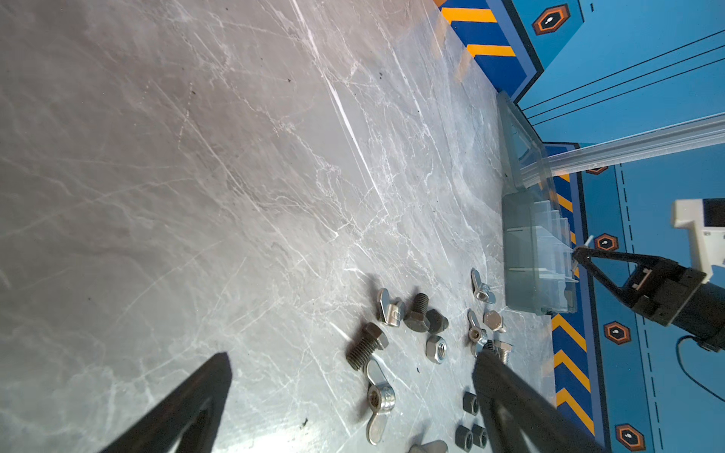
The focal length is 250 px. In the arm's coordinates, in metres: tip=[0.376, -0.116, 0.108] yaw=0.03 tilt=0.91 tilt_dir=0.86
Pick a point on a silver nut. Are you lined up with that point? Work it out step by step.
Silver nut: pixel (436, 348)
Where the gripper would land if it went straight down: (254, 326)
Offset right in the image ≈ 0.193 m
Offset up in the image ≈ -0.047 m
Image right, in the arm's axes = (cos(yaw), sin(yaw)) = (cos(0.03), sin(0.03)) = (1.000, 0.030)
Image up, in the arm's axes = (-sin(yaw), cos(yaw)) = (-0.030, 1.000)
Move = offset right * image right + offset up * image up = 0.193 * (1.000, 0.030) + (-0.047) * (-0.030, 1.000) = (0.194, -0.041) m
Goal = tip + move = (0.376, -0.116) + (0.194, -0.041) = (0.570, -0.157) m
Length of the move = sqrt(0.194^2 + (-0.041)^2) = 0.198 m
Lined up (within 0.02 m)? 0.198 >= 0.02, so no
